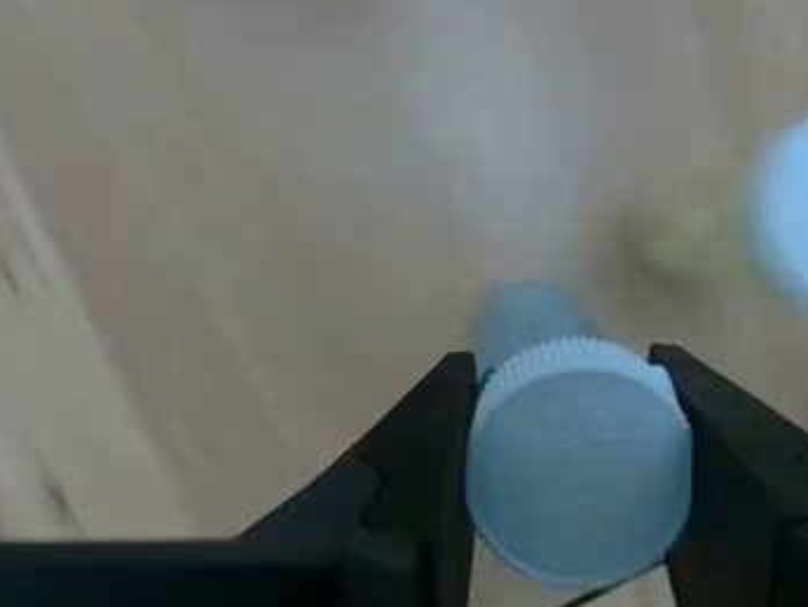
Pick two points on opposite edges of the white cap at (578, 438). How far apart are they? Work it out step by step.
Physical size ≈ 2.7 cm
Opposite edges: (578, 338), (578, 587)
Size in the image = 587 - 338 = 249 px
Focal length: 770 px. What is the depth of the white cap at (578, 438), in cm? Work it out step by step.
Depth = focal length * physical size / size in the image = 770 * 2.7 / 249 = 8.3 cm
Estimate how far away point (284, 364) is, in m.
0.290
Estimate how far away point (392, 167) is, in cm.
29.4
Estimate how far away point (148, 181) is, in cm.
28.4
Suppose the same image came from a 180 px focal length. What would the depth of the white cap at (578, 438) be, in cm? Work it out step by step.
Depth = focal length * physical size / size in the image = 180 * 2.7 / 249 = 2.0 cm
